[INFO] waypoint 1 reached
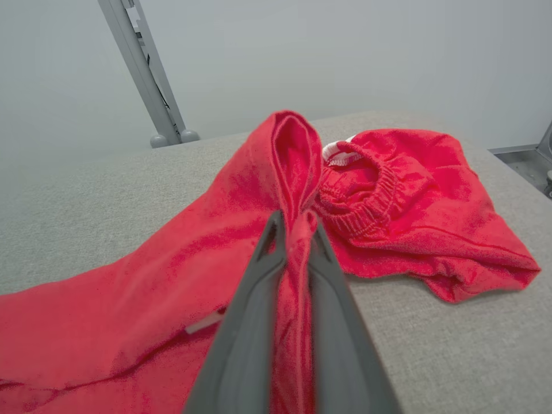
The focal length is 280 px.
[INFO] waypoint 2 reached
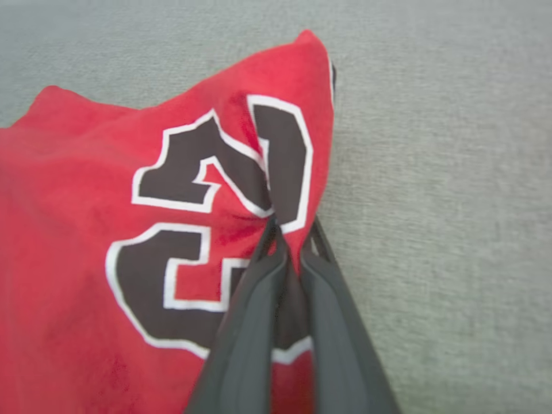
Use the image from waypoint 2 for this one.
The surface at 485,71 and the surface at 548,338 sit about 14.6 centimetres from each other.
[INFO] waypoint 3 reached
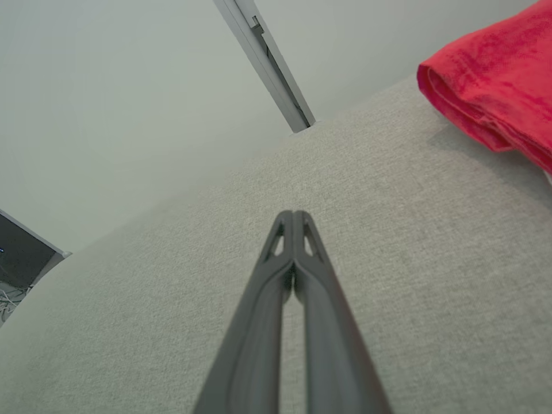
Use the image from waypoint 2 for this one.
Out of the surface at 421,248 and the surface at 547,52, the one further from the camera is the surface at 547,52.
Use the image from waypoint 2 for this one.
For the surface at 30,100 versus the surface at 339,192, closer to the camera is the surface at 339,192.
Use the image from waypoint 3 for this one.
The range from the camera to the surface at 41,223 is 100.2 centimetres.
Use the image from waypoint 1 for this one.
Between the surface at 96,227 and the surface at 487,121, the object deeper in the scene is the surface at 487,121.
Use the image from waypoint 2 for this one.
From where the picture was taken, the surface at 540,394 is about 8.9 centimetres away.
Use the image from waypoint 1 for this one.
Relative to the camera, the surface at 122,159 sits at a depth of 37.5 centimetres.
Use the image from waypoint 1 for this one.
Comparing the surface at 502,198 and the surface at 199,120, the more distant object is the surface at 199,120.
